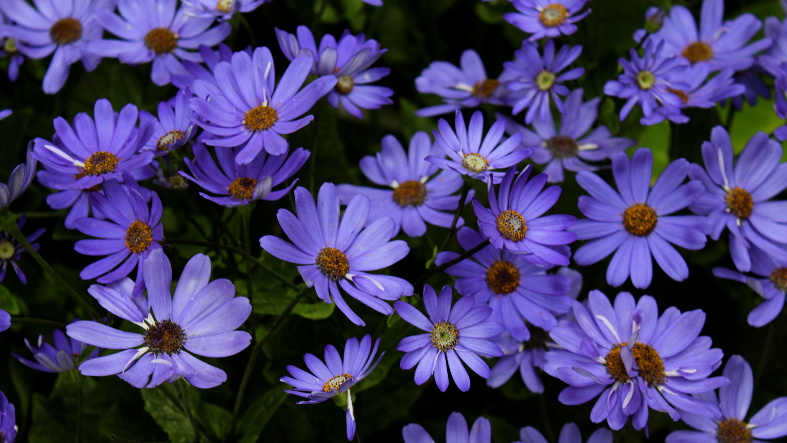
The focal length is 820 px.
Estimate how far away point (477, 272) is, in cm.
24.7
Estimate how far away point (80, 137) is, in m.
0.24
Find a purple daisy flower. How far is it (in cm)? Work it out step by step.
Position in the image: (167, 326)
Edges: (72, 337), (249, 309)
Apparent size = √((249 - 72)² + (337 - 309)²) = 179 px
Physical size ≈ 4.6 cm
Depth = focal length · physical size / apparent size = 820 · 4.6 / 179 = 21.1 cm
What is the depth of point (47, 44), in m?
0.30
